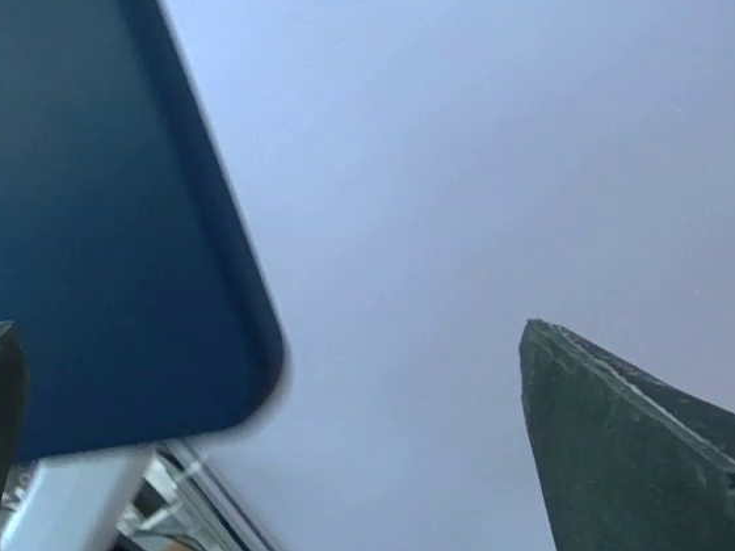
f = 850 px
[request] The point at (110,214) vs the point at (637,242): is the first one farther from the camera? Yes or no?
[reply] No.
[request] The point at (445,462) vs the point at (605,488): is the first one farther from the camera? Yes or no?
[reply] Yes.
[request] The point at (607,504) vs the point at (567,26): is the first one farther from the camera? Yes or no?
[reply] No.
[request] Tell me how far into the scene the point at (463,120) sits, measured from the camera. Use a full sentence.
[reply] The image puts the point at (463,120) at a depth of 68.3 cm.
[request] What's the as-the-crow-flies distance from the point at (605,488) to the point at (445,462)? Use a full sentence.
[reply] The segment joining the point at (605,488) and the point at (445,462) has a length of 70.0 cm.
